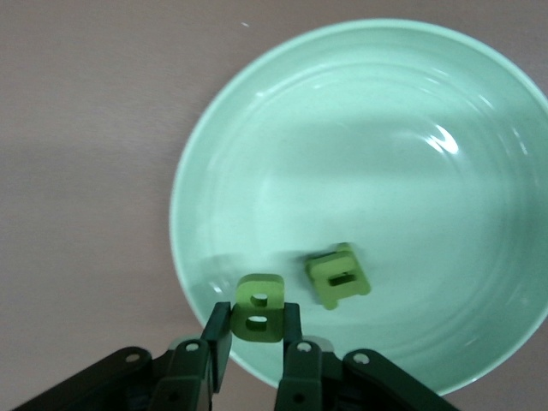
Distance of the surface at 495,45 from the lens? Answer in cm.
17 centimetres

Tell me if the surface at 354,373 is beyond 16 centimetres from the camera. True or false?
false

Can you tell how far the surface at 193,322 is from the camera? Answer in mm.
210 millimetres

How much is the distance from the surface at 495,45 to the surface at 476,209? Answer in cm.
8 centimetres

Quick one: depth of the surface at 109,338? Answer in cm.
22 centimetres

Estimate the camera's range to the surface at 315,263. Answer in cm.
18 centimetres

